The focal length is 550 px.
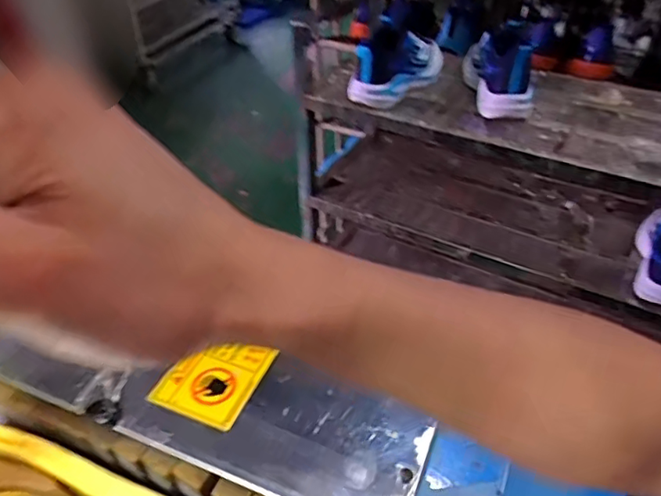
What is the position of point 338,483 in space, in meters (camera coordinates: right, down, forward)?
(0.006, 0.177, 0.414)

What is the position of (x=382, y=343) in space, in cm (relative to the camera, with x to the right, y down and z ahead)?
(1.8, 3.2, 18.6)

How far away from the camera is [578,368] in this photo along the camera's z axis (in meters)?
0.22

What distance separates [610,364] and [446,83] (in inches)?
31.63

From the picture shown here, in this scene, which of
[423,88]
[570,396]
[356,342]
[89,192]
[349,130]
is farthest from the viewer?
[349,130]

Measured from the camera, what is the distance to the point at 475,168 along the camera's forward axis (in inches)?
42.02

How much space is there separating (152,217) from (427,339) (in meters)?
0.10

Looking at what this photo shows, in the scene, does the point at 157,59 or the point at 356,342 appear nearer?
the point at 356,342

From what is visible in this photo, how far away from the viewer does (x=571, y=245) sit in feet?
3.03

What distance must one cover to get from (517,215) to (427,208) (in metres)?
0.18

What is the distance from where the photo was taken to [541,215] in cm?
103.1

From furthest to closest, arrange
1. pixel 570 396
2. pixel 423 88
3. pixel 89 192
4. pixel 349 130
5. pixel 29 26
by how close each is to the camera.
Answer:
pixel 29 26 > pixel 349 130 > pixel 423 88 > pixel 570 396 > pixel 89 192

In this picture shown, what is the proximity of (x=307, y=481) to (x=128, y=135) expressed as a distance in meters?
0.34

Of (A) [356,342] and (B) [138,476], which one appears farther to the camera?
(B) [138,476]

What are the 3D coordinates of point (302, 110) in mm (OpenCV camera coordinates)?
(-49, -238, 950)

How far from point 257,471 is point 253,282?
306 mm

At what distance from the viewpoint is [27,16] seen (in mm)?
2406

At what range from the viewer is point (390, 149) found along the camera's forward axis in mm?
1157

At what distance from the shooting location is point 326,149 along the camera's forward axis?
1422 millimetres

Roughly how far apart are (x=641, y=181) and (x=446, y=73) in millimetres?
382

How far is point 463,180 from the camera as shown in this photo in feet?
3.58

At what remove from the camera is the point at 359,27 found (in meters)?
1.22

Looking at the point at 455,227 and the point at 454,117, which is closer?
the point at 454,117
